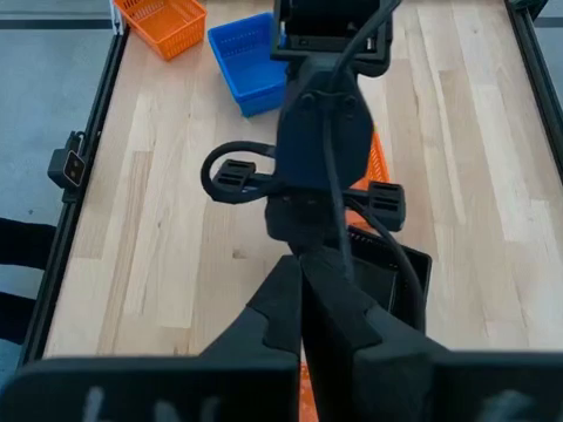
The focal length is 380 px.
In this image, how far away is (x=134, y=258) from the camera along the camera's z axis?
19.50 inches

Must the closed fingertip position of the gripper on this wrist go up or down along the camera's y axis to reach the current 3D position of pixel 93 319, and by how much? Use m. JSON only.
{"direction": "down", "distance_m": 0.119}

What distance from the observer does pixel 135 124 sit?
62.1 cm

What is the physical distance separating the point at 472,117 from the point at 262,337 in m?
0.669

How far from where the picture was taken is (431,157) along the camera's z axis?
590 millimetres

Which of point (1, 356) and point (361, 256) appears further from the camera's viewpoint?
point (1, 356)

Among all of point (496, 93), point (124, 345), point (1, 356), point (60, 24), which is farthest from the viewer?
point (60, 24)

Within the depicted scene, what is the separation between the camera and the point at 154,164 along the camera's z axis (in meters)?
0.584

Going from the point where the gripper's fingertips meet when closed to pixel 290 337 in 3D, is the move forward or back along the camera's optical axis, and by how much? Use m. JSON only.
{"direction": "back", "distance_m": 0.048}

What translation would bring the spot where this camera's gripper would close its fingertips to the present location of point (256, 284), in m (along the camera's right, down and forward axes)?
(-0.037, 0.076, 0.375)

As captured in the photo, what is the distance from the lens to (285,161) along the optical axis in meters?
0.259

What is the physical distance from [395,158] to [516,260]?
21.3cm

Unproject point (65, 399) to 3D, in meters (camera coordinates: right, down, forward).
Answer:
(-0.019, 0.017, 0.032)

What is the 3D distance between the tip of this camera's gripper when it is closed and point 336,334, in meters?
0.044

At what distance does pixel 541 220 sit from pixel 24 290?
1.511m

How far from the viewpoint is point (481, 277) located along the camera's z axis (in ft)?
1.658

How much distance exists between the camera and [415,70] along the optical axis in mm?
674

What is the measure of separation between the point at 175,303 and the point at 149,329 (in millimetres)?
44

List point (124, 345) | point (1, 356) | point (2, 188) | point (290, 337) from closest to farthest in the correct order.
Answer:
point (290, 337) < point (124, 345) < point (1, 356) < point (2, 188)

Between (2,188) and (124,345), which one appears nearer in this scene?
(124,345)

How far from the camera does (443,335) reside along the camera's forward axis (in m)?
0.469

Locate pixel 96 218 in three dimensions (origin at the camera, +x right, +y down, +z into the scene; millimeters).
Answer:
(-267, 11, 524)

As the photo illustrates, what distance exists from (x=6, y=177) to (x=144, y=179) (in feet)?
4.607

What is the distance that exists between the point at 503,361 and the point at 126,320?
1.610 ft

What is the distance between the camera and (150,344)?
0.447 meters

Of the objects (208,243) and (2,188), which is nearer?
(208,243)

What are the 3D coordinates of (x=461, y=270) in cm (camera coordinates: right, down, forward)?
(23.6, 7.8, 50.9)
